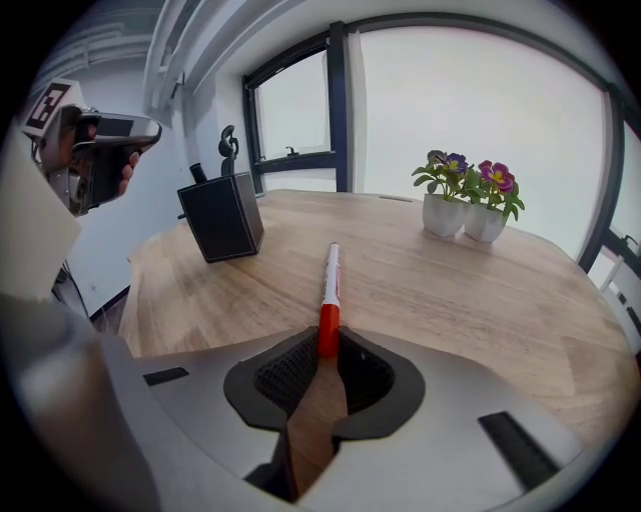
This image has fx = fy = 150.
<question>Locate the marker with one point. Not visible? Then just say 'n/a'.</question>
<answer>(331, 273)</answer>
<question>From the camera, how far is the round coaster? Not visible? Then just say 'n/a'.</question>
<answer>n/a</answer>
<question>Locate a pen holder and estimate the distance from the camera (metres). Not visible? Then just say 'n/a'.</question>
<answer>(223, 216), 0.174 m</answer>
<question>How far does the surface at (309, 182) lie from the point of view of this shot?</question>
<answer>1.031 m</answer>
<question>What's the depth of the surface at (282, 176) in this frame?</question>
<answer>1.129 m</answer>
